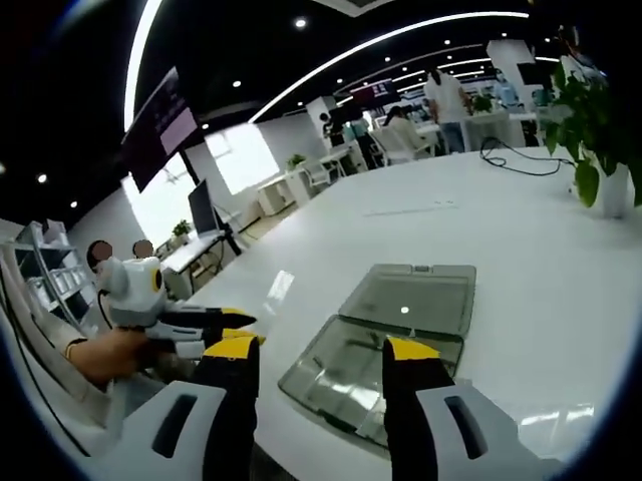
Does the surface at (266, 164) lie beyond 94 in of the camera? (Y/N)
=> Y
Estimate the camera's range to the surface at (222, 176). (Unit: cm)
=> approx. 457.7 cm
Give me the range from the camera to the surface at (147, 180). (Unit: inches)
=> approx. 30.3 in
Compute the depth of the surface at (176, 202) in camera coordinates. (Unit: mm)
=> approx. 3795 mm
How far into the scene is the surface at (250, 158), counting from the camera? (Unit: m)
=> approx. 4.977 m
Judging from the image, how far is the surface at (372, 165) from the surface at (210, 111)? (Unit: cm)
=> approx. 383.4 cm
